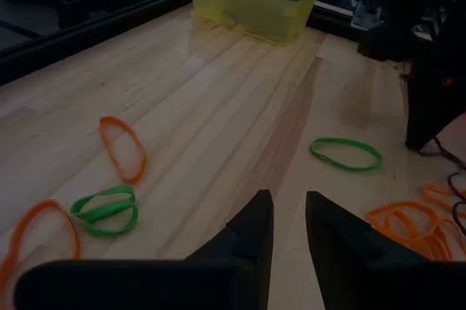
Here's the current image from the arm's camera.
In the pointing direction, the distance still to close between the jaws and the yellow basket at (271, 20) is 36 centimetres.
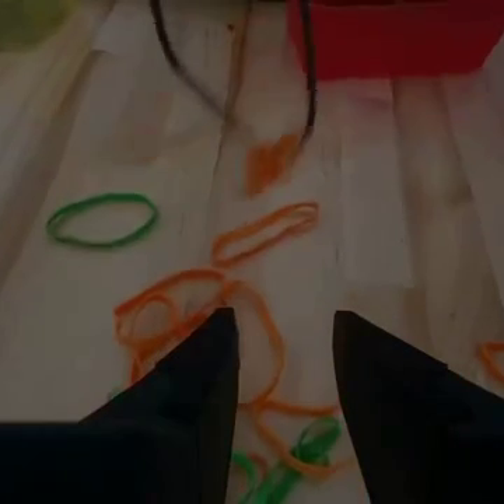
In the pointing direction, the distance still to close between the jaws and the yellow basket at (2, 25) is 35 centimetres.
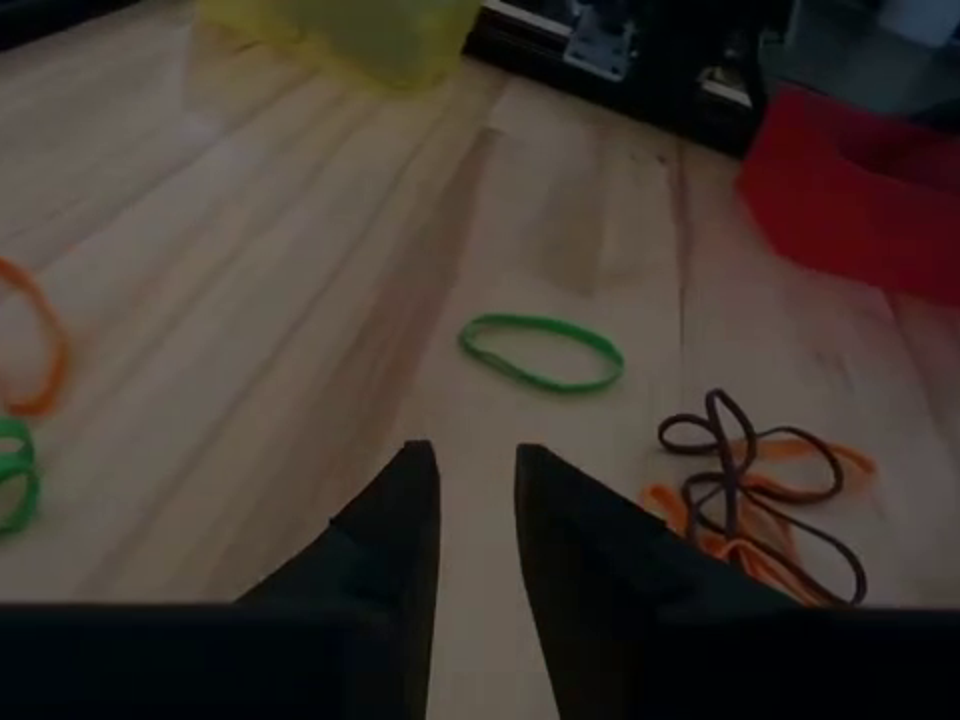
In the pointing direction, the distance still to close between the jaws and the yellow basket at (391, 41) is 35 centimetres.
